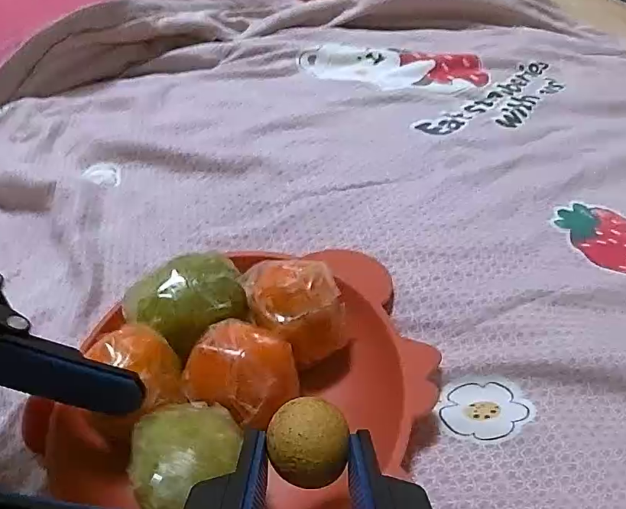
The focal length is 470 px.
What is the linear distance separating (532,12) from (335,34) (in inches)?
12.34

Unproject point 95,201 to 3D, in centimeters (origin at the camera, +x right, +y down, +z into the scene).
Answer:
(-13.2, -3.6, 26.5)

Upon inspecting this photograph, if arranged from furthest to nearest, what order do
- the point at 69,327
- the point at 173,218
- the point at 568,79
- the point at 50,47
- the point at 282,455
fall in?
the point at 568,79 → the point at 50,47 → the point at 173,218 → the point at 69,327 → the point at 282,455

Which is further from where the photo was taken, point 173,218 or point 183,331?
point 173,218

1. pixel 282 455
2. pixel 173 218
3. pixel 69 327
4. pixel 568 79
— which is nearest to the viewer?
pixel 282 455

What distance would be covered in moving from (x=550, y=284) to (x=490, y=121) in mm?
175

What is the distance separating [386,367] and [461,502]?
0.057m

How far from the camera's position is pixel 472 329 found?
0.186 meters

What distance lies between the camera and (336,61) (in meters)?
0.416

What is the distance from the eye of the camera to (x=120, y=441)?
0.158 m

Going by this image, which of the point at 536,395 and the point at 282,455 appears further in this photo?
the point at 536,395

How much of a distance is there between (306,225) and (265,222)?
0.88 inches

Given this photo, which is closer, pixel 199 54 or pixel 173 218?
pixel 173 218

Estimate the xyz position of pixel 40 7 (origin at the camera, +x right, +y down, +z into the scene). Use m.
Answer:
(-0.314, -0.309, 0.432)

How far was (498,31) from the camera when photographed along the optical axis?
52.8 cm

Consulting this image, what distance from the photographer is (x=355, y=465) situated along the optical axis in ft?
0.326

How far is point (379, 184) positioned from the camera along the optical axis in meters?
0.267

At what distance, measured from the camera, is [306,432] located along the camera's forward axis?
0.353ft

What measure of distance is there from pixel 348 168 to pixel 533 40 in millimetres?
408

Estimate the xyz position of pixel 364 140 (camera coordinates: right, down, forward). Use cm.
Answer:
(3.3, -7.6, 30.2)

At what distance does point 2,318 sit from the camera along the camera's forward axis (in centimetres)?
12.6

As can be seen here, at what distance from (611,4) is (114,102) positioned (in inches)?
52.16

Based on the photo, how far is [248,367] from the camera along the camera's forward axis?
156mm
